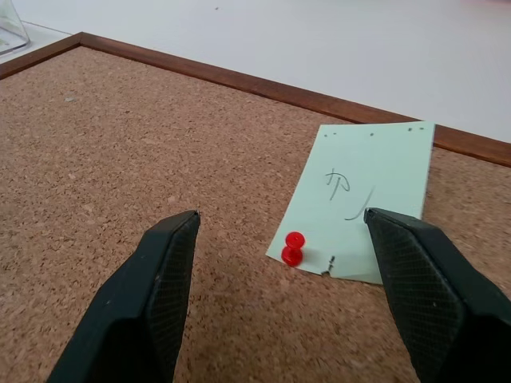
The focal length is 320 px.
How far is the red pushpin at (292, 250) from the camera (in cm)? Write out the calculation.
Real size ≈ 1.3 cm
Endpoints: (290, 266), (295, 231)
Apparent size = √((295 − 290)² + (266 − 231)²) = 35 px
Depth = focal length × real size / apparent size = 320 × 1.3 / 35 = 11.9 cm
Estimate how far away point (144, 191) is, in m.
0.14
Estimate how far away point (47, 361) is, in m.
0.09
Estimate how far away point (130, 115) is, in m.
0.18
